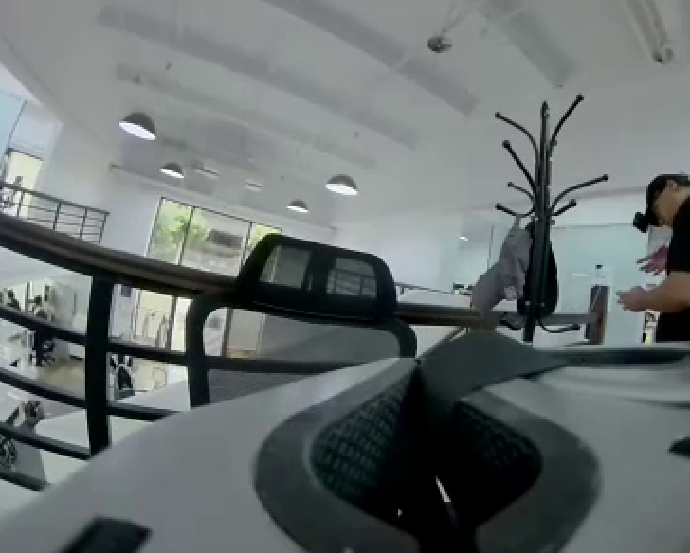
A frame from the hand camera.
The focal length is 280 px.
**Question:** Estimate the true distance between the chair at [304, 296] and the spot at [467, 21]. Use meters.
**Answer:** 2.936 m

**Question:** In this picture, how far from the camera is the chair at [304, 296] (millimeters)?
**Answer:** 661 mm

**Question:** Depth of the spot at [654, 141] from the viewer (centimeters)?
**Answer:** 132.3 cm

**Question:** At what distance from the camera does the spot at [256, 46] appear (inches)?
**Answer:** 116.3 in

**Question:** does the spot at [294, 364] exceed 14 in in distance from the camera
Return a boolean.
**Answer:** true

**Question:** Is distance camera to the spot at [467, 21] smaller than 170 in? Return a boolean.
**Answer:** true

